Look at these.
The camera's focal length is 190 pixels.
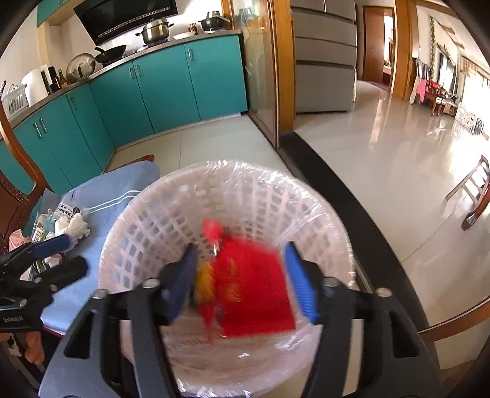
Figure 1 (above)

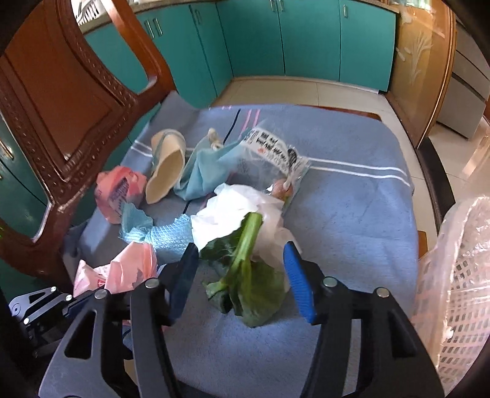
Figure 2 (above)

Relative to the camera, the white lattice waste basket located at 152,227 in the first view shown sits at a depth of 250 millimetres.
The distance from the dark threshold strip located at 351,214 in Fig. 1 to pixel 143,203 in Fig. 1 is 806 millimetres.
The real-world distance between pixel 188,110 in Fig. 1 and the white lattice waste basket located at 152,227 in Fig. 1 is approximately 1455 millimetres.
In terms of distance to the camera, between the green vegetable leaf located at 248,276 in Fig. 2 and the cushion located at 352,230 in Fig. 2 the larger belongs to the cushion.
